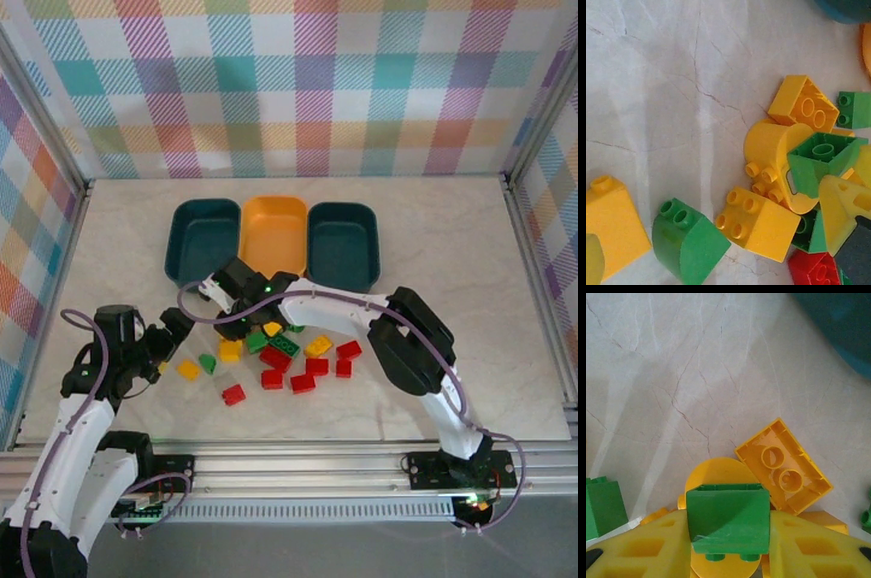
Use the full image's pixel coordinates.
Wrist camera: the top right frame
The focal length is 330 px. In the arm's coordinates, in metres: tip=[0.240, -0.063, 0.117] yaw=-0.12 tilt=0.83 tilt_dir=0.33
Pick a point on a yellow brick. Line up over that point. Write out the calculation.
Yellow brick: at (593, 217)
Going straight down, the gripper lands at: (623, 179)
Offset right in the image ≈ -0.020 m
Offset up in the image ≈ -0.010 m
Image right, in the arm's axes = (cos(yaw), sin(yaw)) = (cos(-0.12), sin(-0.12)) = (0.993, -0.120)
Image up, in the arm's axes = (-sin(yaw), cos(yaw)) = (0.120, 0.993)
Move = offset right × image right + offset up × image up = -0.020 × (0.993, -0.120) + (-0.010) × (0.120, 0.993) = (-0.021, -0.008) m
New position = tip + move = (0.240, -0.063) + (-0.021, -0.008) = (0.219, -0.071) m
Distance to move = √((-0.021)² + (-0.008)²) = 0.022 m
Already lined up (within 0.02 m)? 0.022 ≥ 0.02, so no
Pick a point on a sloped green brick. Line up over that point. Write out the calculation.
Sloped green brick: at (689, 242)
Going straight down, the gripper lands at: (623, 179)
Offset right in the image ≈ 0.018 m
Offset up in the image ≈ -0.029 m
Image right, in the arm's axes = (cos(yaw), sin(yaw)) = (cos(-0.12), sin(-0.12)) = (0.993, -0.120)
Image up, in the arm's axes = (-sin(yaw), cos(yaw)) = (0.120, 0.993)
Move = offset right × image right + offset up × image up = 0.018 × (0.993, -0.120) + (-0.029) × (0.120, 0.993) = (0.014, -0.031) m
New position = tip + move = (0.240, -0.063) + (0.014, -0.031) = (0.254, -0.094) m
Distance to move = √(0.014² + (-0.031)²) = 0.034 m
Already lined up (within 0.02 m)? 0.034 ≥ 0.02, so no
